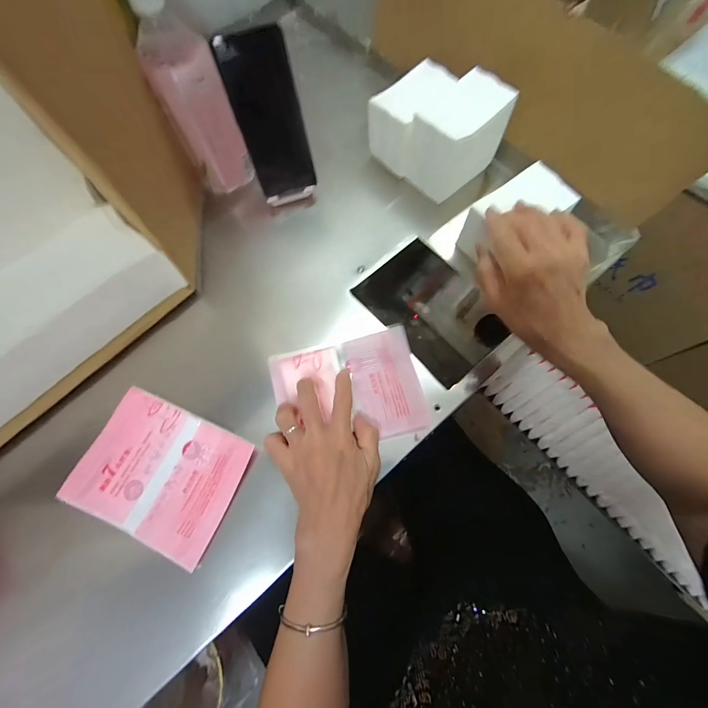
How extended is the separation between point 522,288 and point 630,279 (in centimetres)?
40.9

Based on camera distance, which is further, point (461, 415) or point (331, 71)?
point (461, 415)

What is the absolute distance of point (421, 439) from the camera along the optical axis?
1.137 feet

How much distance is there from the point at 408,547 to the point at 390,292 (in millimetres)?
432

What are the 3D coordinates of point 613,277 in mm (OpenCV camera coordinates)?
(448, -131, 554)

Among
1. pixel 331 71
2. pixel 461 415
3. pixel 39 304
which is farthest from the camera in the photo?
pixel 461 415

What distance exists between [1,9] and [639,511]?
0.72m

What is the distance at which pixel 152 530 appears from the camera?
0.31m

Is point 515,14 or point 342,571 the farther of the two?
point 515,14

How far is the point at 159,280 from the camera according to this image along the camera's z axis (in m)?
0.43

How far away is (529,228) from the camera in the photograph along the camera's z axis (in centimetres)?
28.6

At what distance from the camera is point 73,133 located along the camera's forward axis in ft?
0.74

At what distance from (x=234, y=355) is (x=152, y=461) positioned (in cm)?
23.1

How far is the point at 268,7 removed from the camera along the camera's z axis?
1.813ft

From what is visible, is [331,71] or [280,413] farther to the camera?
[331,71]

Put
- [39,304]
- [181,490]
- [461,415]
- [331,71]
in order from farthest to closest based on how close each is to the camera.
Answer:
[461,415] → [331,71] → [39,304] → [181,490]

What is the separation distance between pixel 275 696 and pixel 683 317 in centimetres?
72.1

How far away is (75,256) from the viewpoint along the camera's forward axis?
1.707 ft

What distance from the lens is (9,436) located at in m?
0.34

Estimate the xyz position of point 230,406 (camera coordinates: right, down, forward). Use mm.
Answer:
(-215, 91, 550)

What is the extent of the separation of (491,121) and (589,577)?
43.29 inches

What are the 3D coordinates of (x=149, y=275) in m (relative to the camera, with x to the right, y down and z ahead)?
(-0.272, -0.103, 0.420)

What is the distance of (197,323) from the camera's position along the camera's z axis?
0.49 metres
